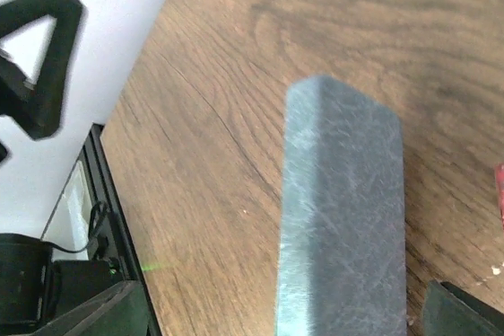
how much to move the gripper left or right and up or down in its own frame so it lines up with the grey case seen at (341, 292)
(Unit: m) Right by 0.021 meters, down by 0.020 meters.
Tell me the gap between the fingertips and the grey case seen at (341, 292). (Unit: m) 0.039 meters.
